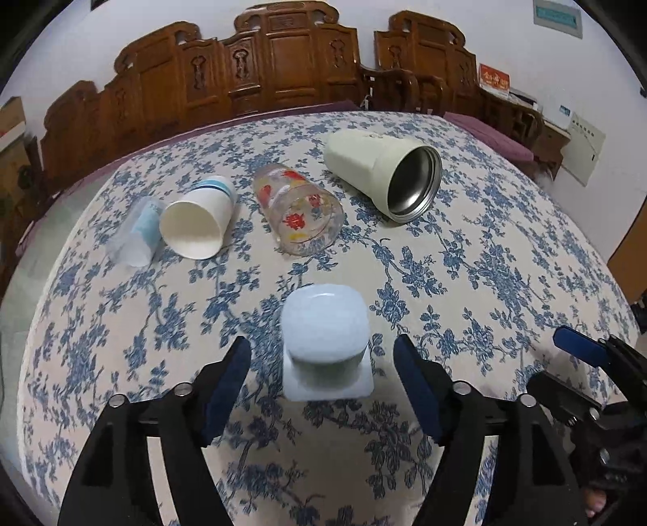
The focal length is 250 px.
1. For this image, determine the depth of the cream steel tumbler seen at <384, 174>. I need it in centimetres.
Approximately 21.5 centimetres
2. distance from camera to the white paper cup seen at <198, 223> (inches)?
Approximately 8.4 inches
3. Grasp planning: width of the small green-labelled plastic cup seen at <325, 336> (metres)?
Approximately 0.043 metres
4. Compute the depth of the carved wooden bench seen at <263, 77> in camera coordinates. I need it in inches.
Approximately 36.0 inches
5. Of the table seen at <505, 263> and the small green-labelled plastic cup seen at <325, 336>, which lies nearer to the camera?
The small green-labelled plastic cup
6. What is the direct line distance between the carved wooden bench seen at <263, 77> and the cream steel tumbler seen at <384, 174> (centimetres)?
Approximately 118.2 centimetres
